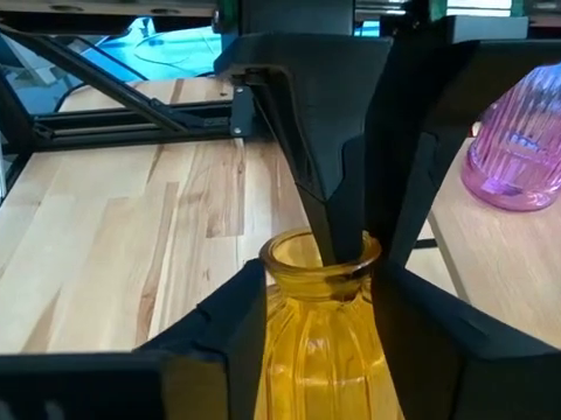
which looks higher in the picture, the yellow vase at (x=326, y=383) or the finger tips the finger tips
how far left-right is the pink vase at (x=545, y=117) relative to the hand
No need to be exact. right: 5 inches
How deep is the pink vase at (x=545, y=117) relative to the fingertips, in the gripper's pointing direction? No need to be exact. approximately 5 inches
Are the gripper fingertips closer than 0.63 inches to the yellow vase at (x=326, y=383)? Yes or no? no
